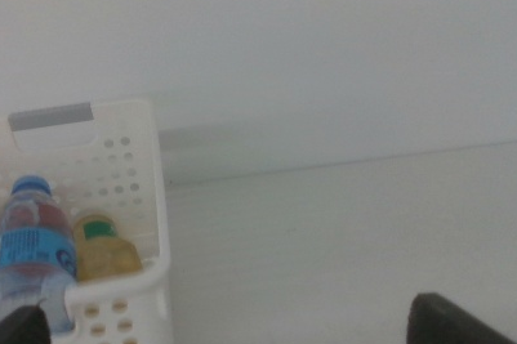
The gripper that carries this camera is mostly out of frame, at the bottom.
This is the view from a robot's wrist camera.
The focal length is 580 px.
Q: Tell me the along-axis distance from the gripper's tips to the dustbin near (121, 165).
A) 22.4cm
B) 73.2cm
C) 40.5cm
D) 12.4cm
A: C
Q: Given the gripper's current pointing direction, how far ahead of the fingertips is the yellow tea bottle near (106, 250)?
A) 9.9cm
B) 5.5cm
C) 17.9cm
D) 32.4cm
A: D
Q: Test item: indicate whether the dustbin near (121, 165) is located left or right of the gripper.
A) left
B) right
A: A
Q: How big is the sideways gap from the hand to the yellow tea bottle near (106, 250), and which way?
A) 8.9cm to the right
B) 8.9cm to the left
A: B
